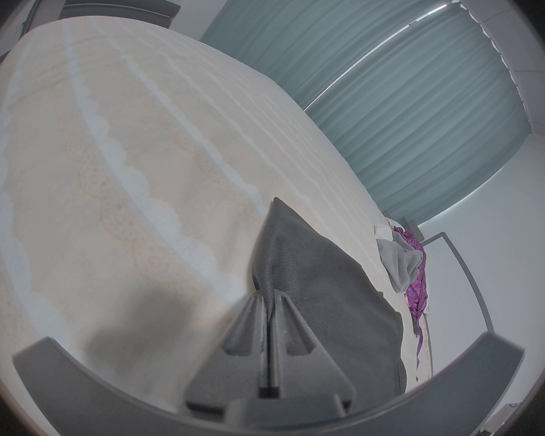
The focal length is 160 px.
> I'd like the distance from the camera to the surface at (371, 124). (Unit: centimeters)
115.2 cm or so.
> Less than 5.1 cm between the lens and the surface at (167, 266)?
No.
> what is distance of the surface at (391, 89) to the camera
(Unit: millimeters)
Depth: 920 mm.
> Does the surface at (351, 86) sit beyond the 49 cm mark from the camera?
Yes.
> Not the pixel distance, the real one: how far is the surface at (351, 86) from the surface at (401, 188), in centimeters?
It comes to 108.4 cm.
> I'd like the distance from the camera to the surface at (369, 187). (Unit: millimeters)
Close to 1451 mm.
